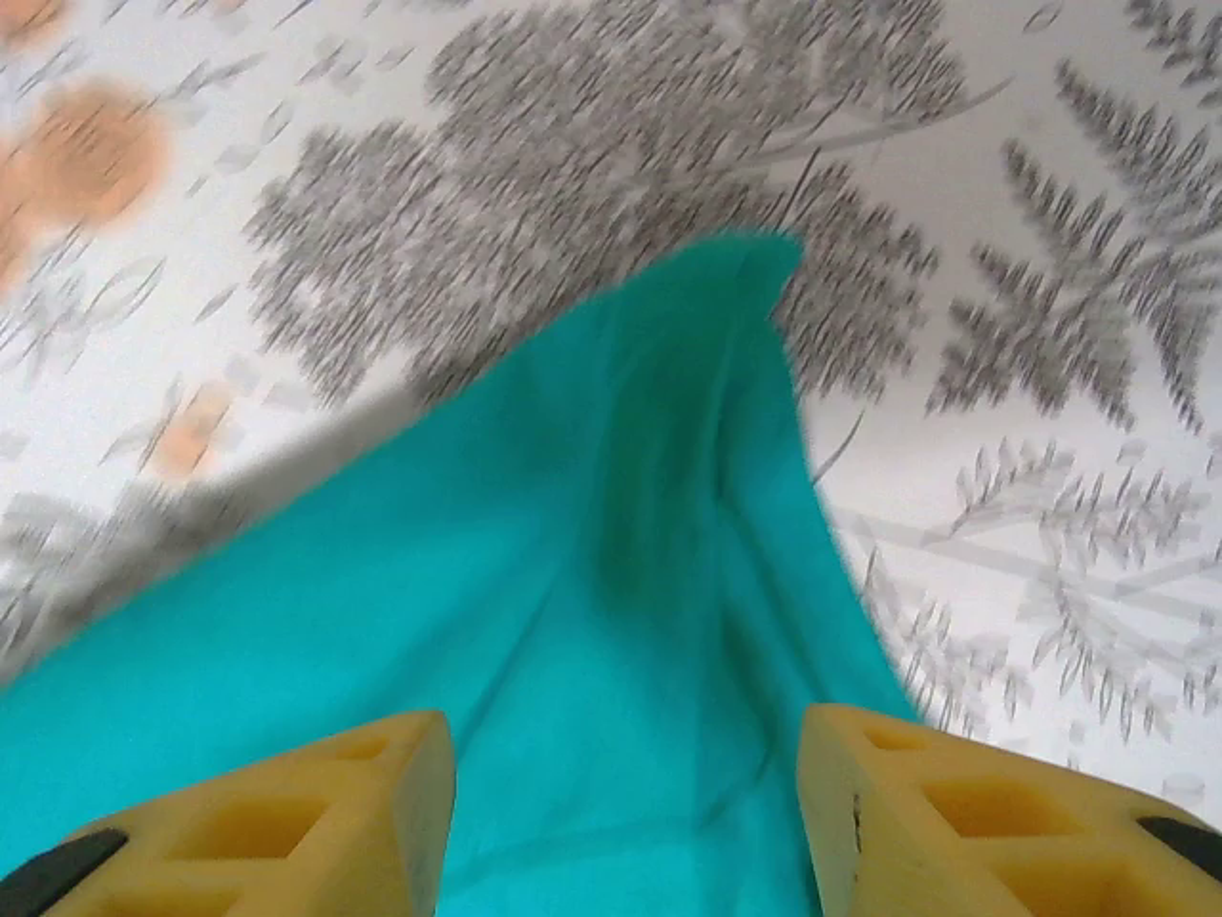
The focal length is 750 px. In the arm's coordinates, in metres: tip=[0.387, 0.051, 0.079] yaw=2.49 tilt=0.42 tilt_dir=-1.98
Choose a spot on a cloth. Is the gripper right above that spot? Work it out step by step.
Cloth: pixel (583, 564)
Going straight down, the gripper lands at: (652, 621)
Error right in the picture: about -0.014 m
Error up in the picture: about 0.012 m
Picture right, in the arm's axes = (cos(yaw), sin(yaw)) = (cos(2.49), sin(2.49)) = (-0.795, 0.606)
Picture up, in the arm's axes = (-sin(yaw), cos(yaw)) = (-0.606, -0.795)
Move = error right * picture right + error up * picture up = -0.014 * (-0.795, 0.606) + 0.012 * (-0.606, -0.795) = (0.004, -0.018) m
Goal = tip + move = (0.387, 0.051) + (0.004, -0.018) = (0.391, 0.033) m
Distance to move = sqrt(0.004^2 + (-0.018)^2) = 0.018 m
Lined up (within 0.02 m)? 0.018 < 0.02, so yes
